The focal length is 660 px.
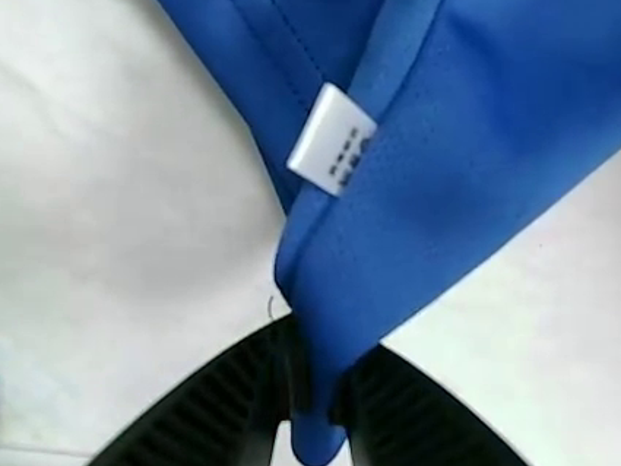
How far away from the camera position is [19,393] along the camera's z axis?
7.62 inches

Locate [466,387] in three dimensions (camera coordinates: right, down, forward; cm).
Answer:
(4.7, 4.6, 19.6)

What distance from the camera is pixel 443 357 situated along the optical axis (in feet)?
0.625

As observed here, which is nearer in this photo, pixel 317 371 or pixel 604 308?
pixel 317 371

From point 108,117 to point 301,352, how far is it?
0.236ft

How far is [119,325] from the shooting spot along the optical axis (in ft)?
0.600

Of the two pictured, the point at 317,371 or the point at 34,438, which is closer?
the point at 317,371

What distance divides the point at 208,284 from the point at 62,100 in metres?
0.058

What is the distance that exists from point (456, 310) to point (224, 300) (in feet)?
0.209

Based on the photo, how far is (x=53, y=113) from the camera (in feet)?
0.503

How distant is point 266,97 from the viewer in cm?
14.4

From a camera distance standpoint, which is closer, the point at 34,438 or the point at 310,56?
the point at 310,56

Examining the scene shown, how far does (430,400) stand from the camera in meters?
0.108

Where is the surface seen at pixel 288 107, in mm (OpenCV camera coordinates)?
(-5, -27, 144)

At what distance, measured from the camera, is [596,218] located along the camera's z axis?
0.169 m

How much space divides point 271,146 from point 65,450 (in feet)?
0.394

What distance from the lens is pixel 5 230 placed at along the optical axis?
16.8 cm

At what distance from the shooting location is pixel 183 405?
0.343 ft

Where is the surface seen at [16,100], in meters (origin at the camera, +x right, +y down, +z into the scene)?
(-0.065, -0.030, 0.152)

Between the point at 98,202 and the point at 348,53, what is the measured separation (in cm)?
7.1
